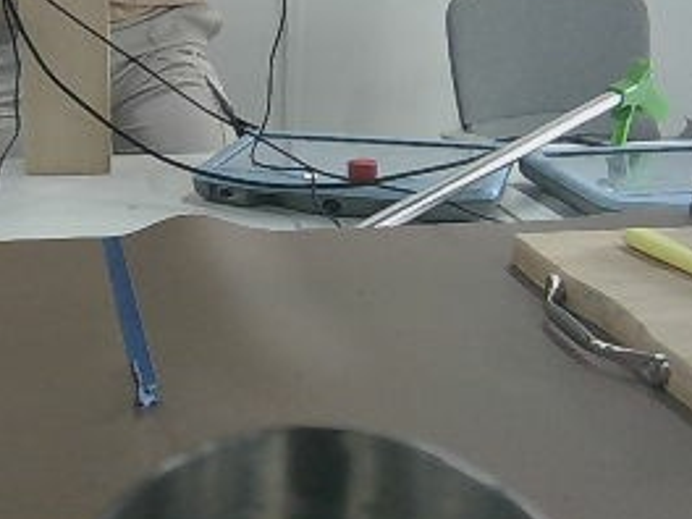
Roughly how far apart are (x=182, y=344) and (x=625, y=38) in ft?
6.578

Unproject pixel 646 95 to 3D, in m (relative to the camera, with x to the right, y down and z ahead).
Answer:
(0.327, -0.180, 1.380)

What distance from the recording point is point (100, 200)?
118.8 cm

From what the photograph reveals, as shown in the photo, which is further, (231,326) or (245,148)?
(245,148)

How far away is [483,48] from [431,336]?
1.753 meters

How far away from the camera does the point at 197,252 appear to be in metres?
0.677

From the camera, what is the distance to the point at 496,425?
0.479m

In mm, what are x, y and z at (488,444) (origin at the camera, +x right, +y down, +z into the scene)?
(52, 68, 463)

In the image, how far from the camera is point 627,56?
241.6 cm

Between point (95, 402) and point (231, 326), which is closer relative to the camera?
point (95, 402)

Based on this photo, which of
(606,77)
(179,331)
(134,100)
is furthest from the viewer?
(606,77)

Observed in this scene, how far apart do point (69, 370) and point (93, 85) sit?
801 millimetres

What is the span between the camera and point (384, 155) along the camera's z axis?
1273mm

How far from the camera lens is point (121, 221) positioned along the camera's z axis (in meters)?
1.117

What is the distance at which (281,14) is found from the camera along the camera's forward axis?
2628mm

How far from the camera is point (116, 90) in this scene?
1616 millimetres

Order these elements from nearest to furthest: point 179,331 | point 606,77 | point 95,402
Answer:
point 95,402 → point 179,331 → point 606,77

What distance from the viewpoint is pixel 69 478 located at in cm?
42.1

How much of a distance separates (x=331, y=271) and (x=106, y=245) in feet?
0.441

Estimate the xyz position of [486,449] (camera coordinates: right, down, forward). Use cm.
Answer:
(5.1, 7.0, 45.8)

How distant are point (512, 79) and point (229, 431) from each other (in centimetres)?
191.5

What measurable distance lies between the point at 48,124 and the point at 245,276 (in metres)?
0.690
